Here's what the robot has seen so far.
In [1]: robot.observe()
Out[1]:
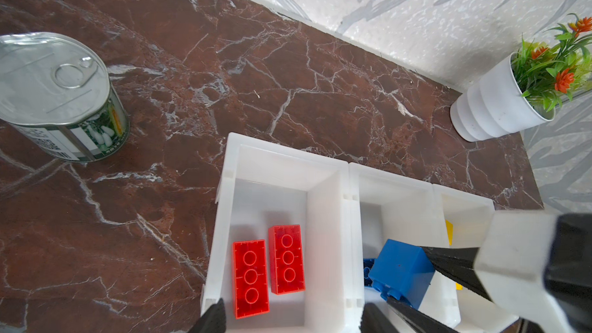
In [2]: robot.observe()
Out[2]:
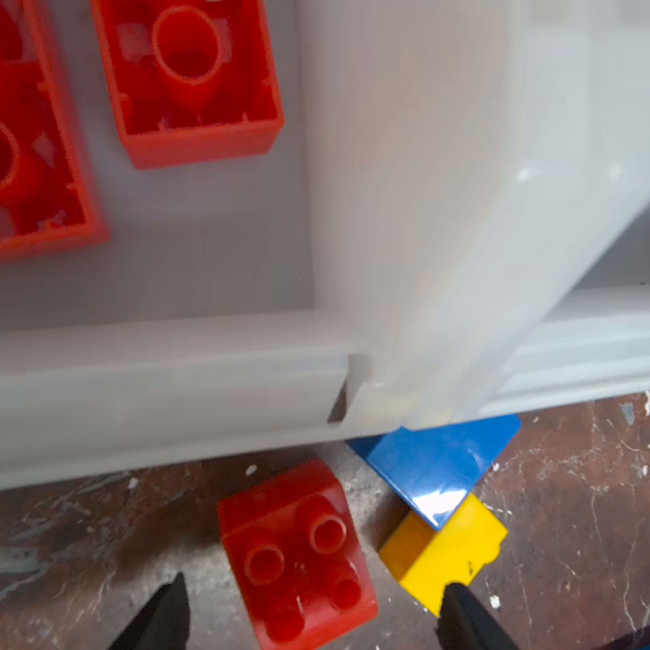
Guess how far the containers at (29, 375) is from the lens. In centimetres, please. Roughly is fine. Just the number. 7
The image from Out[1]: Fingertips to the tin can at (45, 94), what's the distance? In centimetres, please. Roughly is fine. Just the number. 22
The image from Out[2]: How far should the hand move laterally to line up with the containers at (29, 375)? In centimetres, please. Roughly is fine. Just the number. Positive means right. -4
